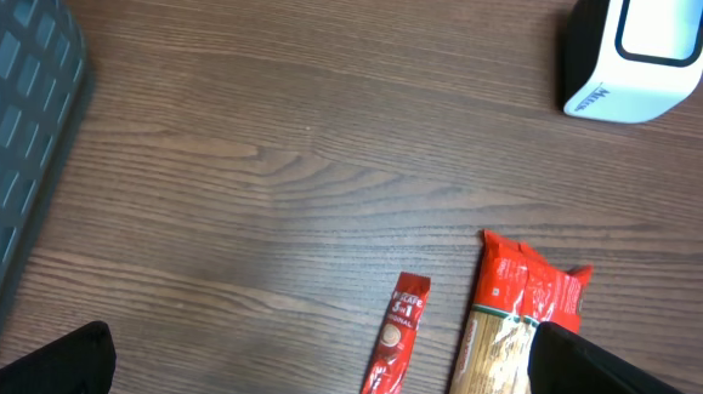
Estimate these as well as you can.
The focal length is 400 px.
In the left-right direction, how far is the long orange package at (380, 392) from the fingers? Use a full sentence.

The horizontal offset in the image from the tool tip to the long orange package at (380, 392) is 5.0 centimetres right.

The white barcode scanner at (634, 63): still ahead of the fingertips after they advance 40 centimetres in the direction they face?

No.

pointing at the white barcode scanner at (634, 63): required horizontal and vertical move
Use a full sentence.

The sideways and vertical offset from the gripper's axis to the white barcode scanner at (634, 63) is 26.1 centimetres right and 3.6 centimetres up.

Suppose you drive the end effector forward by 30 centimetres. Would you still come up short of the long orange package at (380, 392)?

No.

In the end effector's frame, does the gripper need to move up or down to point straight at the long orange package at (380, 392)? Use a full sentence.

In the end effector's frame, pointing straight at the long orange package at (380, 392) requires the gripper to move down.

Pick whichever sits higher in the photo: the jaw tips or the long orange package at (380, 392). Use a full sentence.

The jaw tips are higher in the photo.

